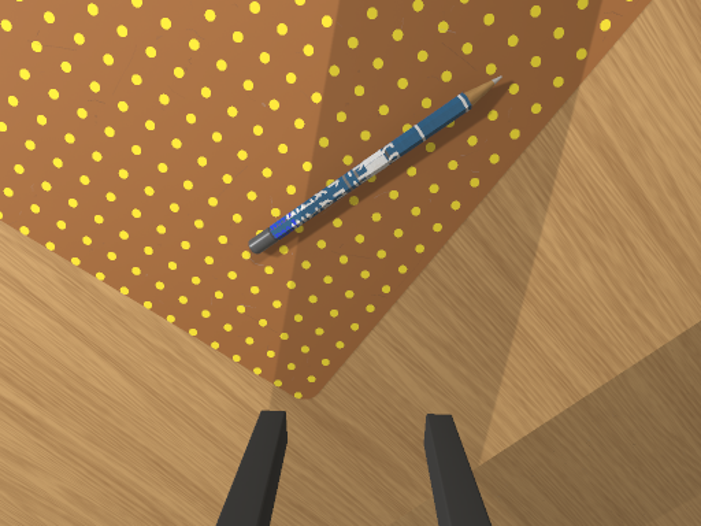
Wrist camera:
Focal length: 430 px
1. how far ahead of the gripper tips is the point at [434, 121] along its axis
(in m)
0.120 m.
2. The gripper tips — how far from the pencil at [370, 166] in m?
0.128 m.
3. How far away along the pointing direction is the point at [477, 111] from the gripper fingertips in m?
0.129 m.
4. Using the camera on my hand, how far up or down is the point at [434, 121] from where I point in m?
0.066 m up.
5. How far is the point at [548, 322] in front of your fingers, counting only the gripper's forward direction in m?
0.127 m.
6. What two moves in the plane perpendicular to the gripper's axis would put the TCP in line with the point at [477, 111] in m?
0.055 m to the right / 0.070 m up.
